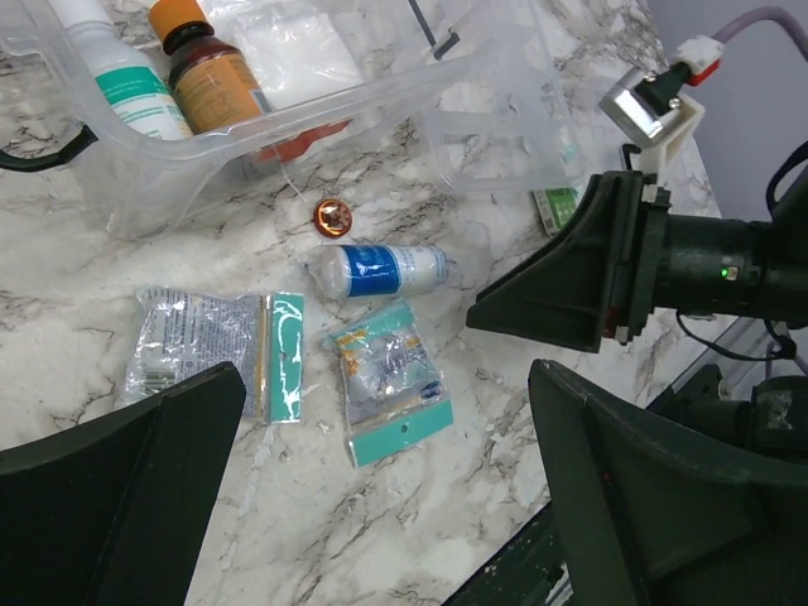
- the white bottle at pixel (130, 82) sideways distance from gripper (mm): left: 124
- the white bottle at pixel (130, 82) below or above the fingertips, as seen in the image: above
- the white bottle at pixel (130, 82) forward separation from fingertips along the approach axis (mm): 152
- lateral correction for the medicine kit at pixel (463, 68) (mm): right: 38
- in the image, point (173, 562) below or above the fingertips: below
